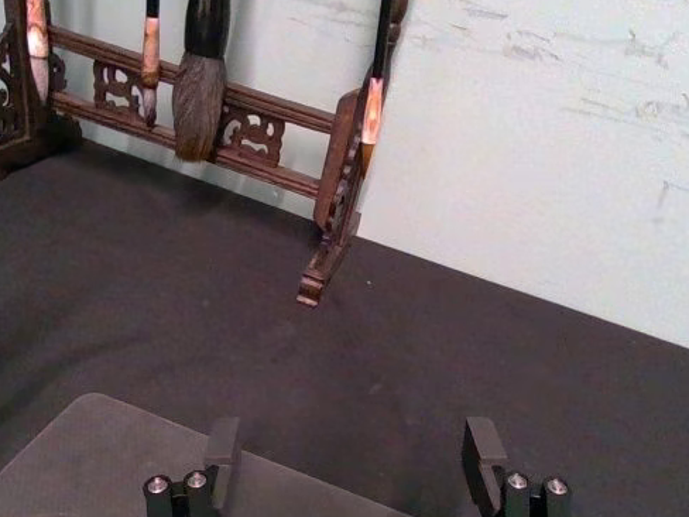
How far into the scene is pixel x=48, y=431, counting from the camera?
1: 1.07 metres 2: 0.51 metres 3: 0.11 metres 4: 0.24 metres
4
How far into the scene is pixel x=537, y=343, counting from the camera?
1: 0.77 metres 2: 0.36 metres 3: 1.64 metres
2
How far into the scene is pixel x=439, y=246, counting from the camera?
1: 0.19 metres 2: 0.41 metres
2
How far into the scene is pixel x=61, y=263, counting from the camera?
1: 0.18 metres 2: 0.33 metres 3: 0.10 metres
2
